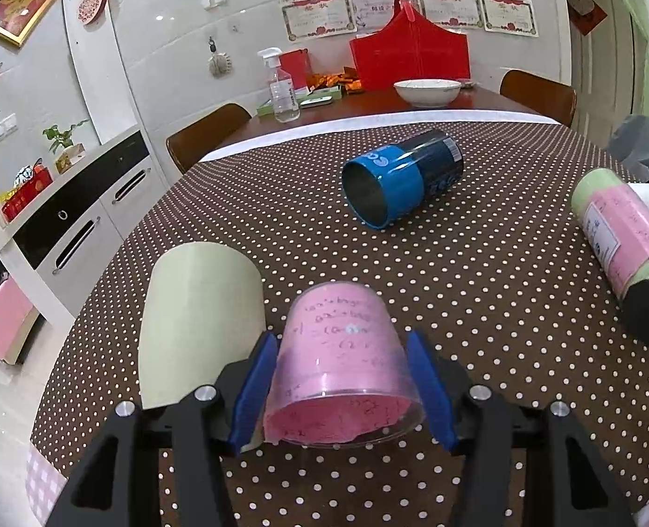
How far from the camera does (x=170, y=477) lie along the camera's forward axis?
12.1 cm

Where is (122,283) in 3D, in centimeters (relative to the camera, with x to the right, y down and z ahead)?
(-25.2, 2.4, 29.5)

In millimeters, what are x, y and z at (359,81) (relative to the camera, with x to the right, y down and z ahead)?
(119, -656, 879)

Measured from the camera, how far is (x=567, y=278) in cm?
16.5

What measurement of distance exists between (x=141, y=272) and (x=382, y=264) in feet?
0.925

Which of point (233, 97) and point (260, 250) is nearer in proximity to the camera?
point (260, 250)

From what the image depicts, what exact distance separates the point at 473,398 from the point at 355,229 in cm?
20.9

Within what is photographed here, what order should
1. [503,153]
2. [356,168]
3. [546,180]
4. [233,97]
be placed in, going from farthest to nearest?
[233,97] > [503,153] > [546,180] > [356,168]

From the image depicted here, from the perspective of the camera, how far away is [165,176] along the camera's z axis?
135.3 centimetres

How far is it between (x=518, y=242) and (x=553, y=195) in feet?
0.384

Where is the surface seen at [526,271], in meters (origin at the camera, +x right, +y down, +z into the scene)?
(0.155, 0.006, 0.182)

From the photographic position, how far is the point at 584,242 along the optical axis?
18.4cm

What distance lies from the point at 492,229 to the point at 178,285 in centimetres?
24.7

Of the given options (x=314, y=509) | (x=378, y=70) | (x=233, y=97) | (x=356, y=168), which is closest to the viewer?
(x=314, y=509)

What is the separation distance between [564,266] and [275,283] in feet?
0.796

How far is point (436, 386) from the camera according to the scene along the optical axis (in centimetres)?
8.0

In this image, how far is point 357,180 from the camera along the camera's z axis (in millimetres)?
252

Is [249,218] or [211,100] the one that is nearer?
[249,218]

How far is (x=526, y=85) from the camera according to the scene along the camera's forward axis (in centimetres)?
67.2

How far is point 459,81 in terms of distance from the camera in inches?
31.08

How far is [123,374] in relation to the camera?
0.623 feet

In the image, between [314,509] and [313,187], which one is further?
[313,187]

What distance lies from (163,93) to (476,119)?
134.3 cm
